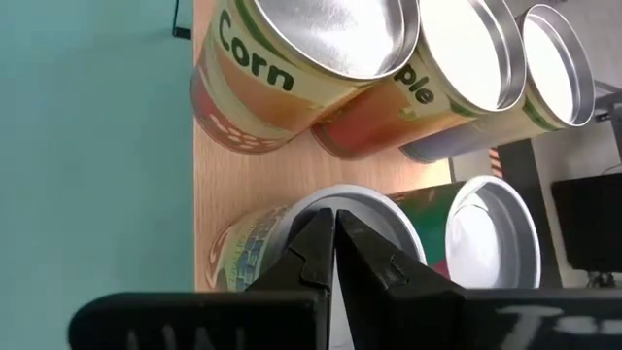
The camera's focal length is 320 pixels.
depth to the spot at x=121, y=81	28 centimetres
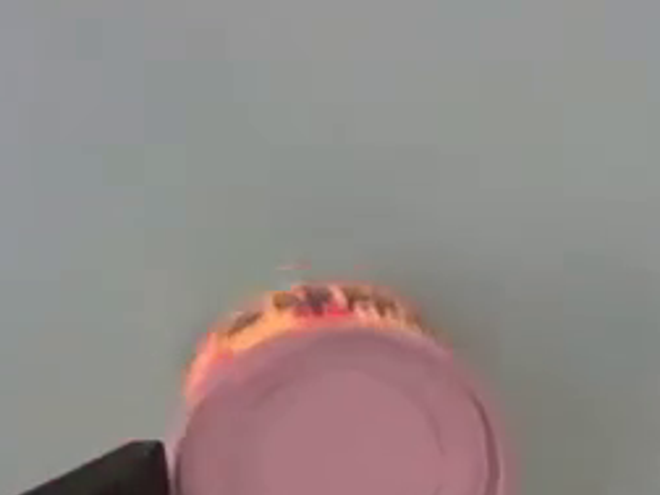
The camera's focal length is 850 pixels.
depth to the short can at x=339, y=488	15 centimetres
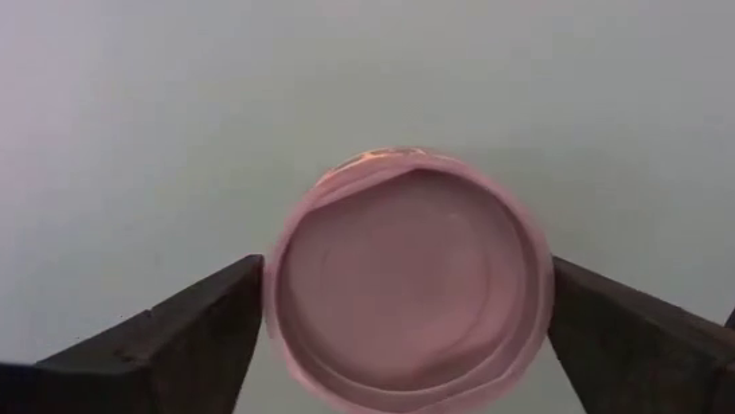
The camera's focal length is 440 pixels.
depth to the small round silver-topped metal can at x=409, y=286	12 centimetres
